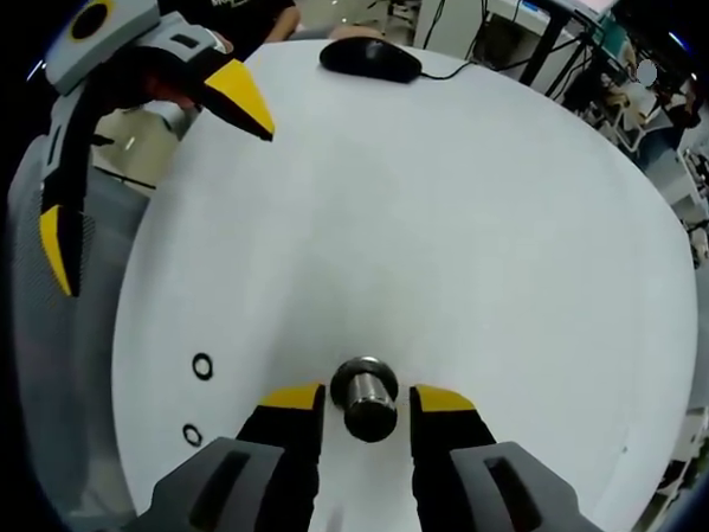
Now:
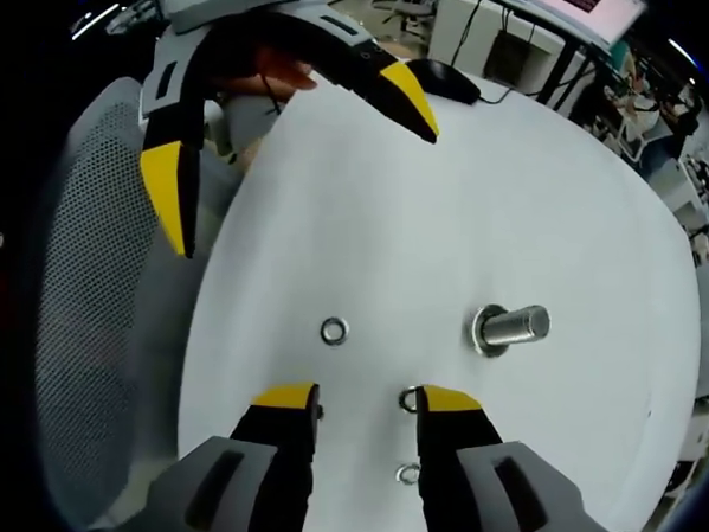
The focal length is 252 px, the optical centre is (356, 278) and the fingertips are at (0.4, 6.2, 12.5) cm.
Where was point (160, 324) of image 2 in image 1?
[93, 336]
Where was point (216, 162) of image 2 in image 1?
[119, 192]
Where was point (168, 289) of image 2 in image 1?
[95, 309]
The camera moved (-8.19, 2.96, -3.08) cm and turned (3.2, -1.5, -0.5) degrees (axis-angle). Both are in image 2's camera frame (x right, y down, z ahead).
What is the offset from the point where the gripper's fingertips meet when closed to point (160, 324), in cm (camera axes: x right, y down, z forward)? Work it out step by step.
In image 1: (93, 336)
Lens distortion: too large to triangulate
Depth ≈ 16.1 cm
Right of the camera ≈ -16.4 cm
Down from the camera ≈ 3.8 cm
Offset = (right, down, depth) - fingertips = (-16.4, 3.8, 16.1) - (0.4, 6.2, 12.5) = (-16.8, -2.4, 3.6) cm
If I closed now, would that point be between the fingertips? no
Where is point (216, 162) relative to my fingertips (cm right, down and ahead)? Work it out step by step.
In image 1: (119, 192)
Lens distortion: too large to triangulate
Depth ≈ 17.9 cm
Right of the camera ≈ -12.3 cm
Down from the camera ≈ -10.1 cm
Offset = (right, down, depth) - fingertips = (-12.3, -10.1, 17.9) - (0.4, 6.2, 12.5) = (-12.7, -16.3, 5.4) cm
If I closed now, would that point be between the fingertips? no
